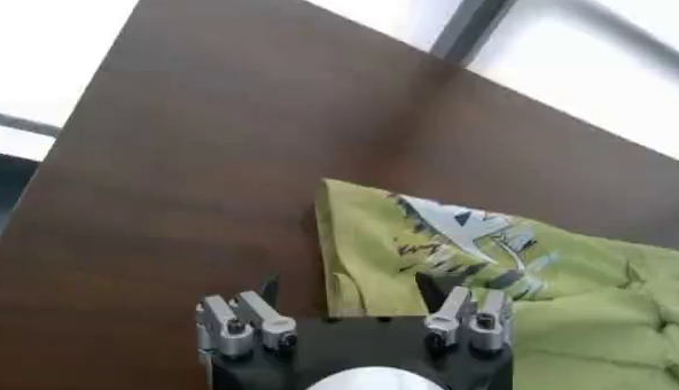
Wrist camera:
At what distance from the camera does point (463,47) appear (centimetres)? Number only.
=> 81.1
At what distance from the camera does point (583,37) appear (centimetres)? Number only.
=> 84.8
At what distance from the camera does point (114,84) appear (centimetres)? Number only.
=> 30.0
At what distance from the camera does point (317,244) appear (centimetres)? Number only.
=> 28.8
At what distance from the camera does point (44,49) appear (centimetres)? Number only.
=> 74.5
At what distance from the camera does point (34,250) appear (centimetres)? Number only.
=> 20.3
